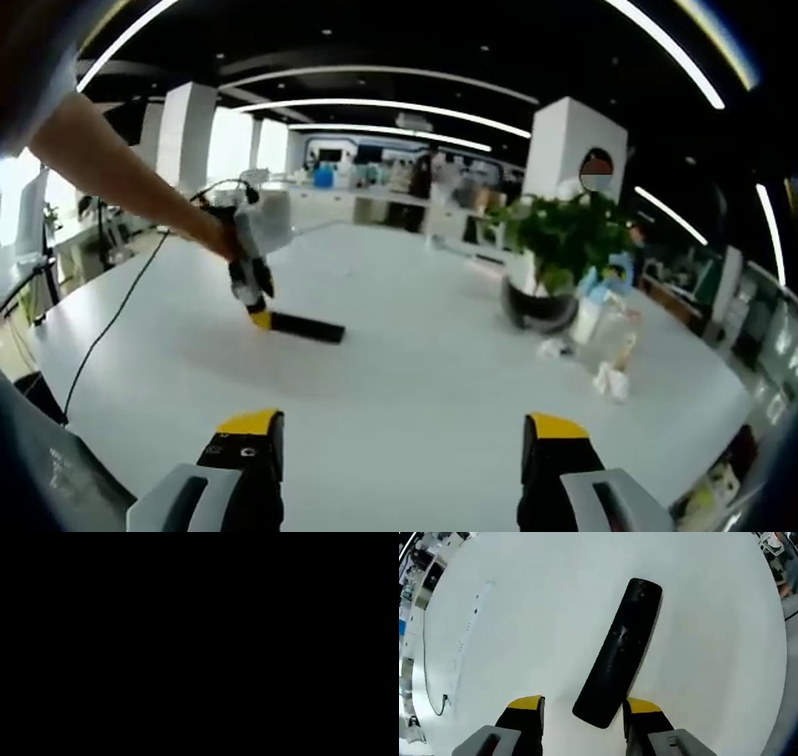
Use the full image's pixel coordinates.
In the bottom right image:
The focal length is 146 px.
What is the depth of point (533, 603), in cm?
17.9
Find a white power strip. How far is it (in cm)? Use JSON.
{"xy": [468, 628], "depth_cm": 20.5}
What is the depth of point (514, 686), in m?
0.150
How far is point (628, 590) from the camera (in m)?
0.143
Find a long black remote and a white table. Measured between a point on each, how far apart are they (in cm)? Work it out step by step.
Long black remote: at (623, 645), depth ≈ 12.5 cm
White table: at (530, 572), depth ≈ 20.1 cm
Offset across the image ≈ 15.4 cm
Depth offset = 20.1 − 12.5 = 7.6 cm
Distance = √(offset across the image² + depth offset²) = √(15.4² + 7.6²) = 17.2 cm
